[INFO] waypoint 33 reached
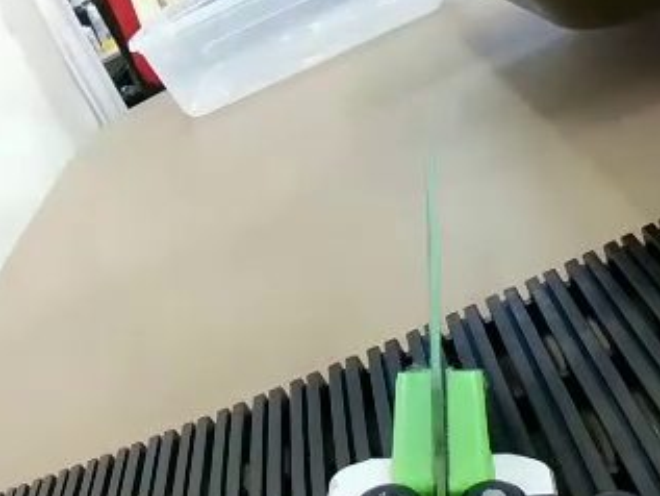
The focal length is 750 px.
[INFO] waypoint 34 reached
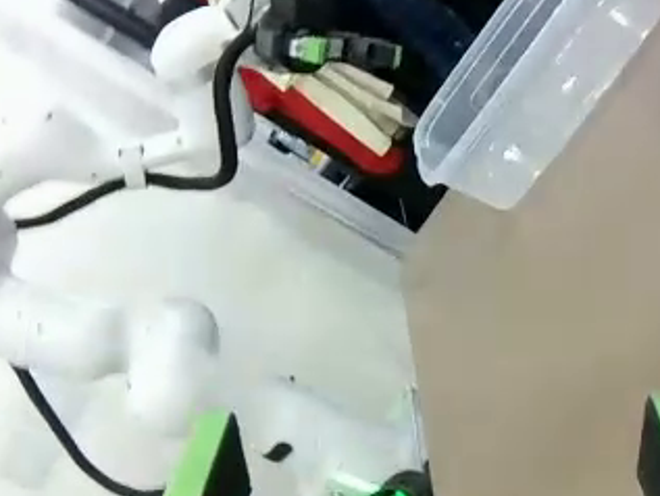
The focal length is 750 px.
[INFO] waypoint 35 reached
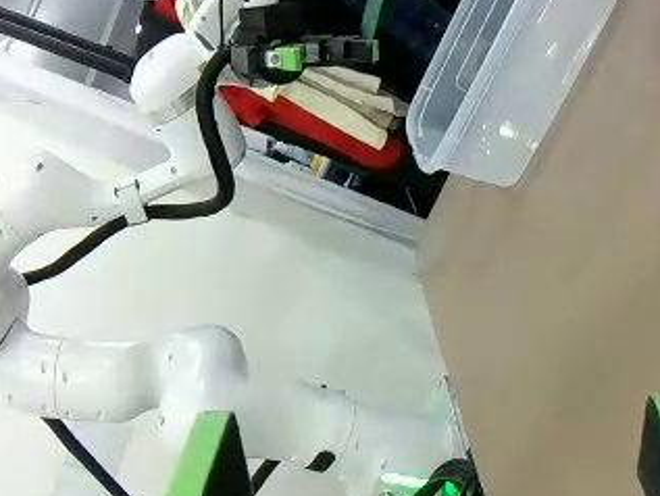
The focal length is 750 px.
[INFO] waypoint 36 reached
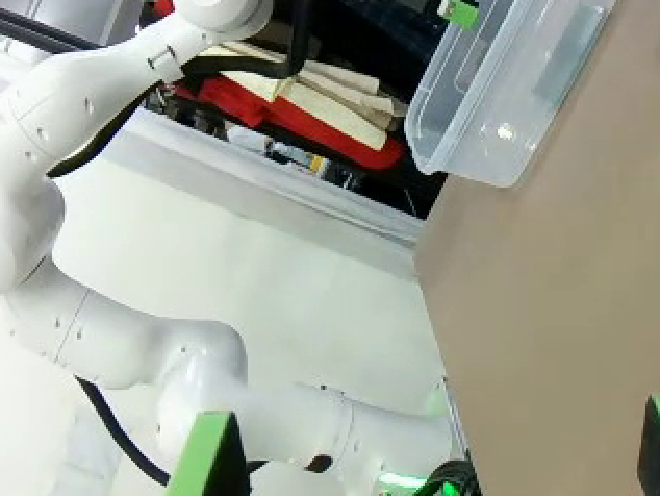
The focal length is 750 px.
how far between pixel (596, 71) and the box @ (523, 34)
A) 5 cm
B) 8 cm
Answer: B
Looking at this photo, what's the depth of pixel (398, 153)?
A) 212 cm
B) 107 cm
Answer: A
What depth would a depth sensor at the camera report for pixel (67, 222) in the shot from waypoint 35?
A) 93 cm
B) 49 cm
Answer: A
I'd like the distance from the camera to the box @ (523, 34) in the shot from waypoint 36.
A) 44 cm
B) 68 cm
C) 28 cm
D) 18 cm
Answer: B
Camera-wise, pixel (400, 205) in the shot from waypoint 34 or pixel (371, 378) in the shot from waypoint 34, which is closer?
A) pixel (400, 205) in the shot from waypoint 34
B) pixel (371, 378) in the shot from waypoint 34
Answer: B
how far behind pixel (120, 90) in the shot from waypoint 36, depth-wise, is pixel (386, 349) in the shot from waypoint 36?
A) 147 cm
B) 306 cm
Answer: A
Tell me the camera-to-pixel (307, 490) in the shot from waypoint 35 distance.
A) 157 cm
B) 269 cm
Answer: A
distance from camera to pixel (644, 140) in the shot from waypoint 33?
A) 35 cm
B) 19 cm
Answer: A
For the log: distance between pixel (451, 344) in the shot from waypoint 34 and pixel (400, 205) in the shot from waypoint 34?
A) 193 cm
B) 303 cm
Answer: A
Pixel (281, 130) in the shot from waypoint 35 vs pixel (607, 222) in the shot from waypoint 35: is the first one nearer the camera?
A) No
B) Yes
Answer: A
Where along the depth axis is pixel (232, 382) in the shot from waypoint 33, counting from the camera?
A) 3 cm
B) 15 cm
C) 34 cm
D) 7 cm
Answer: C
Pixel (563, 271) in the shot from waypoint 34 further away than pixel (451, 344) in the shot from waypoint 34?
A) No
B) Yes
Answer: A
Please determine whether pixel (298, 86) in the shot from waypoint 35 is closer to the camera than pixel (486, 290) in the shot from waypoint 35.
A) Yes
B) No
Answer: B
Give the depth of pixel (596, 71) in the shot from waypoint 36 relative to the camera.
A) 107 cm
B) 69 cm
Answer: B
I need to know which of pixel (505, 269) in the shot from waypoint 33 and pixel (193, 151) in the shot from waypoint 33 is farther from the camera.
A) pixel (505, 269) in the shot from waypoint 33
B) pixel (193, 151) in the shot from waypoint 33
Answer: B
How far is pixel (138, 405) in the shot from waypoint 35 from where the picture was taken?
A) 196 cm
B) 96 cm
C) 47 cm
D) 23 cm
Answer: B
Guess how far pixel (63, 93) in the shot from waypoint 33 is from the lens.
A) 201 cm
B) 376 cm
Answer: A
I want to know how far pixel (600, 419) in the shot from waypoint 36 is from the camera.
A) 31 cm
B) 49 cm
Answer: B
